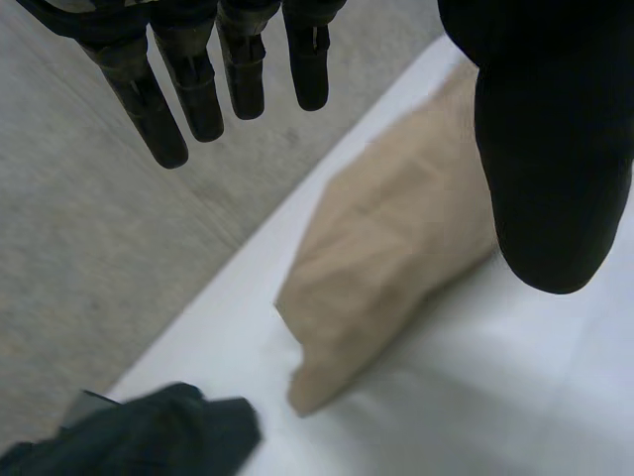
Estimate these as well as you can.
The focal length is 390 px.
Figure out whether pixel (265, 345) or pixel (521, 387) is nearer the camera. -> Pixel (521, 387)
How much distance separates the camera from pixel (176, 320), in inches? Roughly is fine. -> 24 inches
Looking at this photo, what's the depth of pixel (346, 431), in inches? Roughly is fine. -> 9 inches
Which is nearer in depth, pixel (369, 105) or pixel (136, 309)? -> Pixel (136, 309)
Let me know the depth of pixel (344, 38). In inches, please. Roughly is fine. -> 30 inches
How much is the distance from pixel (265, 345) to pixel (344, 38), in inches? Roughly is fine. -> 25 inches
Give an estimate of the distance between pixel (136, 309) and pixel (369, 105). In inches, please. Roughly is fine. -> 23 inches
